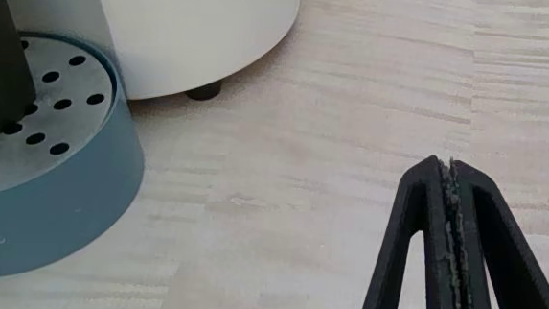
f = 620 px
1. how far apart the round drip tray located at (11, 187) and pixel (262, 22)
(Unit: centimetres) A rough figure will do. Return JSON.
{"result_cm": 17}
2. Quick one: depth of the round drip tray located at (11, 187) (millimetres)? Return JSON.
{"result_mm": 269}
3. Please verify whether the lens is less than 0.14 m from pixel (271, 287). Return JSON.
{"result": false}
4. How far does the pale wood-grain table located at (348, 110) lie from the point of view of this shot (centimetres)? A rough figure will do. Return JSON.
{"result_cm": 36}
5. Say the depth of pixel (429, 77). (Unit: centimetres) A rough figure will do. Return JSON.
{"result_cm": 37}
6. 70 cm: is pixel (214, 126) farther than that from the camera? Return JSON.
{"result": false}
